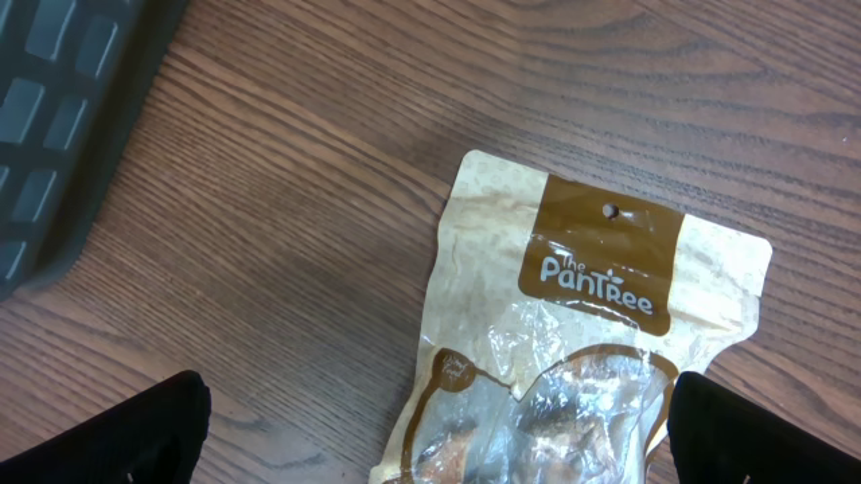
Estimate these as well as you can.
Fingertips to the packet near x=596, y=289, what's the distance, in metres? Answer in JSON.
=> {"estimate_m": 0.127}
